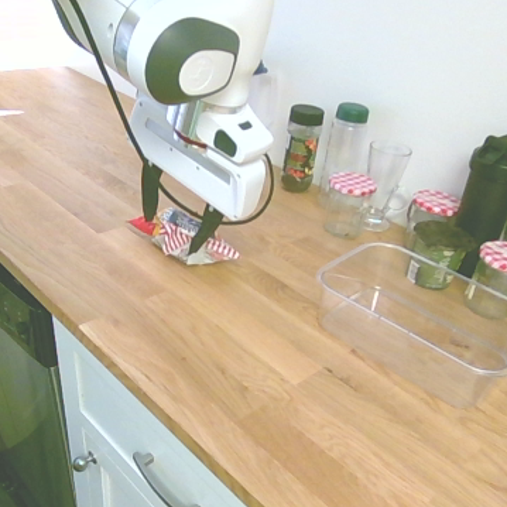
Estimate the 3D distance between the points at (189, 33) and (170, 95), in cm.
5.7
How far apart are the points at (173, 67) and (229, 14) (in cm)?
8.4
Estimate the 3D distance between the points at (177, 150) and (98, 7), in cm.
19.2
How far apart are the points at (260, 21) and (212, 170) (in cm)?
17.0
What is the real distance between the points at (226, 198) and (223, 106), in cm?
10.6
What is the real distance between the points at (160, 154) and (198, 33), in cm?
21.7
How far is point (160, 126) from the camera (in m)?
0.684
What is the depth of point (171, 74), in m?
0.506
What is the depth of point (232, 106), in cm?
61.2
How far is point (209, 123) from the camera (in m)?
0.611
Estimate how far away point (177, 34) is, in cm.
49.0
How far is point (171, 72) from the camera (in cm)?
50.5
